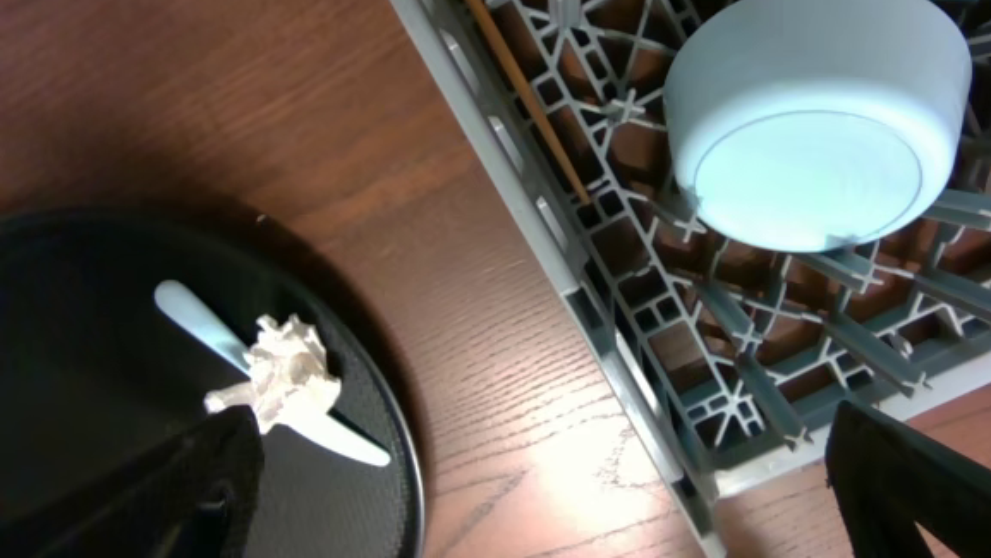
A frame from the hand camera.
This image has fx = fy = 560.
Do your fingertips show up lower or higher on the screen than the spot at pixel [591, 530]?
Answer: Higher
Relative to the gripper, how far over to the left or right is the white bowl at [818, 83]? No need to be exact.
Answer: Right 90 millimetres
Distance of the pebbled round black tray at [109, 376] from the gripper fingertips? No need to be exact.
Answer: 382 millimetres
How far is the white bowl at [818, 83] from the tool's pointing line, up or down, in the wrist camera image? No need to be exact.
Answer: Up 44 millimetres
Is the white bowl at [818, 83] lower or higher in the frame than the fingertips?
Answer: Higher
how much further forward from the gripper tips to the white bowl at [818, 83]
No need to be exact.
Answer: 118 millimetres
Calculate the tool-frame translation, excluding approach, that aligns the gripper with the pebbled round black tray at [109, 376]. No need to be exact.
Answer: Left 279 millimetres; down 151 millimetres
